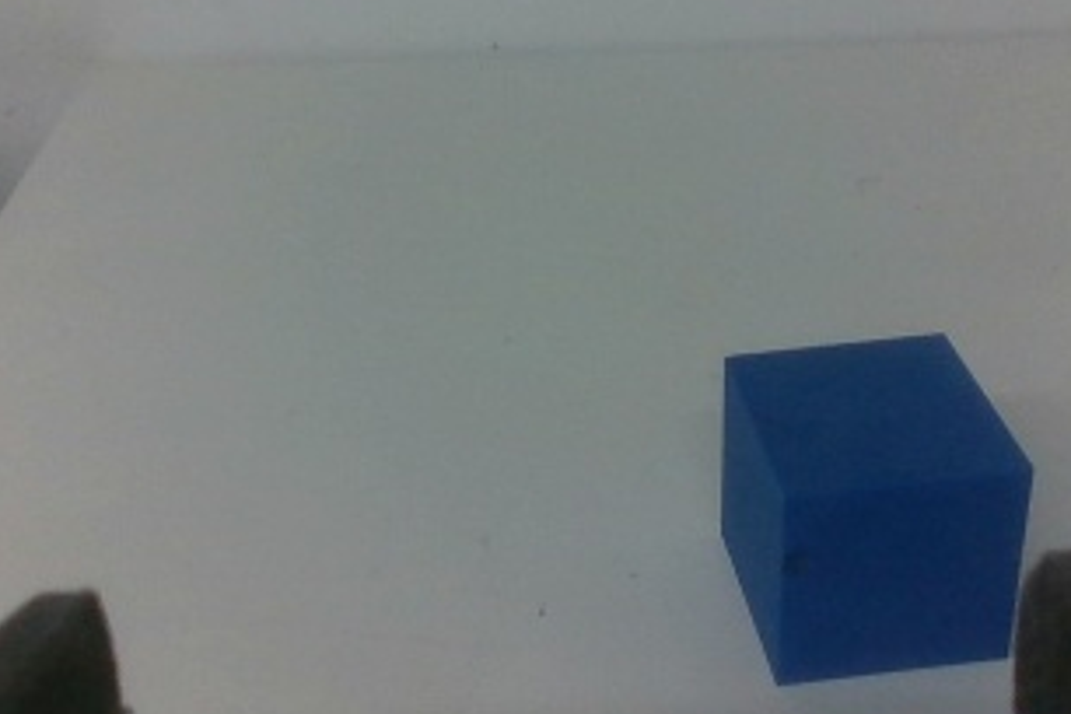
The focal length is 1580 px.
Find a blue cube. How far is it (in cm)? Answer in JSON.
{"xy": [873, 460], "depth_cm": 31.2}
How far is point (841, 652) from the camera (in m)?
0.33
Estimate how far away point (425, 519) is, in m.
0.39
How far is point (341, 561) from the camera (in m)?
0.38
